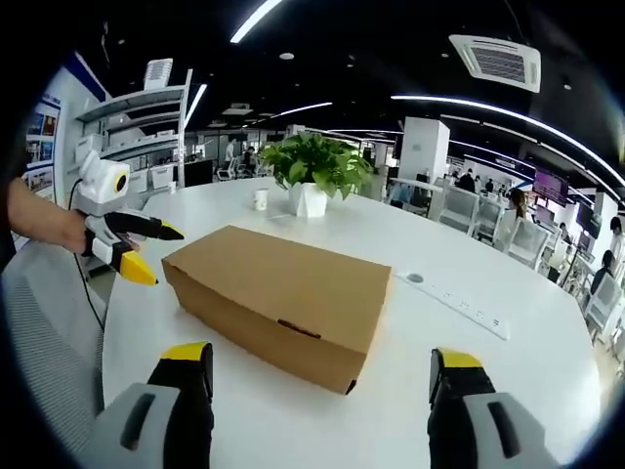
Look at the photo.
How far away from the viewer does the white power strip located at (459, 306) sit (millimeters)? 334 millimeters
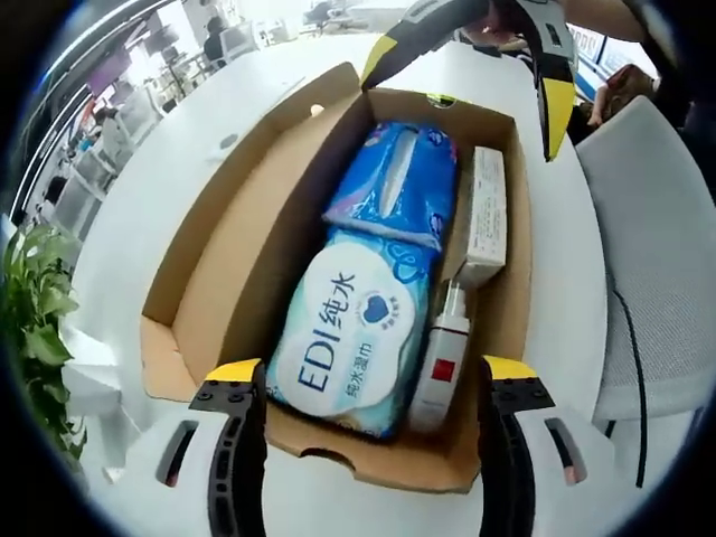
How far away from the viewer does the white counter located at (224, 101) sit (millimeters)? 418 millimeters
